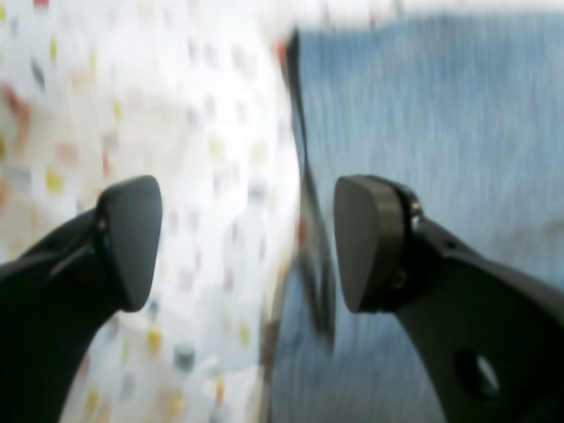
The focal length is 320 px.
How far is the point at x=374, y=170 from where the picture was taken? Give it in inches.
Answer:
About 8.1 in
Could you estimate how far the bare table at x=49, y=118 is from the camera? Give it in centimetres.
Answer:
About 17.7 cm
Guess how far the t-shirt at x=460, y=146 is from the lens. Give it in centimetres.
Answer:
About 21.1 cm
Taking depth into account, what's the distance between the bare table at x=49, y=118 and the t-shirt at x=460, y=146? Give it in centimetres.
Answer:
About 25.1 cm
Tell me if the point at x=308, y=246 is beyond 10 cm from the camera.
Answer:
Yes
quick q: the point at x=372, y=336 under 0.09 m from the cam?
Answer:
No
